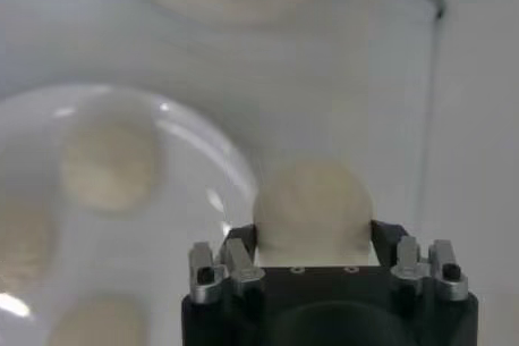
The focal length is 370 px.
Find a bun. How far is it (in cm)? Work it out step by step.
Position in the image: (313, 207)
Opposite edges: (254, 212), (372, 212)
Size in pixels = 372 − 254 = 118 px
Real size ≈ 7.1 cm
Distance = focal length × real size ÷ size in pixels = 370 × 7.1 ÷ 118 = 22.3 cm
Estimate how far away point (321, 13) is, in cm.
42.4
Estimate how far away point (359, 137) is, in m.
0.434
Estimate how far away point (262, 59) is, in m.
0.395
